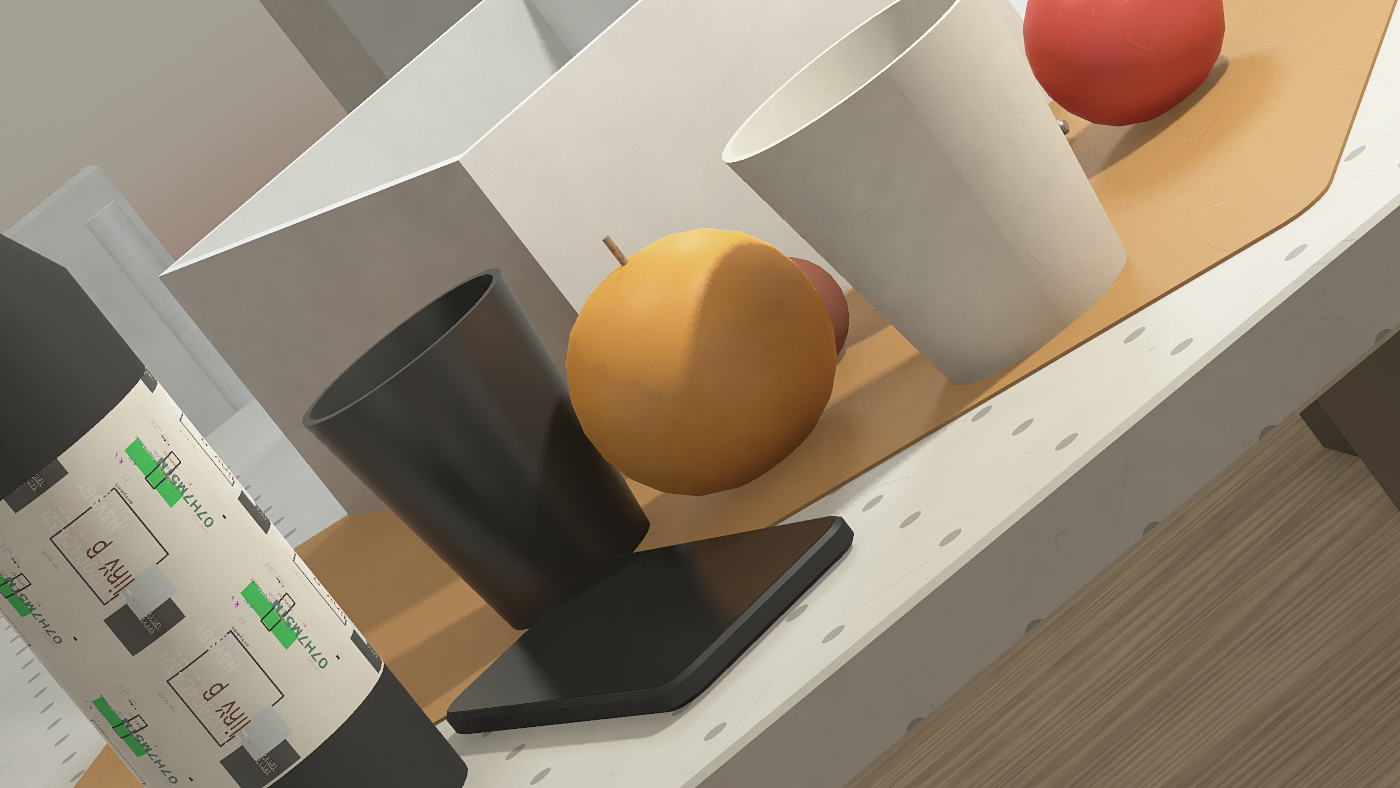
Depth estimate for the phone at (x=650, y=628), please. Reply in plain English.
The phone at (x=650, y=628) lies at roughly 1.23 m from the camera.
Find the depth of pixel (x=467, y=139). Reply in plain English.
Pixel (x=467, y=139) is at a depth of 1.73 m.
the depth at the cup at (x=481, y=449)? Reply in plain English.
The distance between the lens and the cup at (x=481, y=449) is 1.33 m.
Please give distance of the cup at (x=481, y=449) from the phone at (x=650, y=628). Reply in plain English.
A straight line from the cup at (x=481, y=449) to the phone at (x=650, y=628) would be 0.12 m long.
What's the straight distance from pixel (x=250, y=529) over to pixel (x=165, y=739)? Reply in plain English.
Pixel (x=250, y=529) and pixel (x=165, y=739) are 0.06 m apart.
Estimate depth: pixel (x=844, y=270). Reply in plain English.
Seen from the camera, pixel (x=844, y=270) lies at a depth of 1.25 m.
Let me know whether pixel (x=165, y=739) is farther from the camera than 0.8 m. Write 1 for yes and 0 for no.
1
